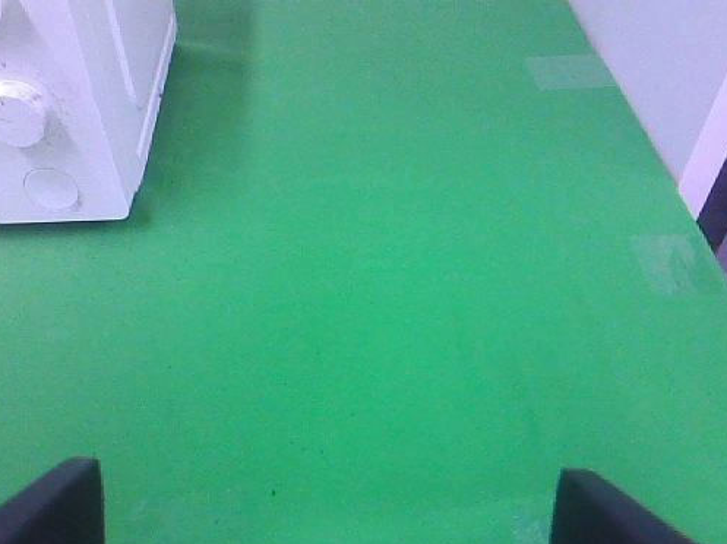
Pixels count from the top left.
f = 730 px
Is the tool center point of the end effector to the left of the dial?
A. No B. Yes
A.
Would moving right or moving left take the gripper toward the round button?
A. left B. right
A.
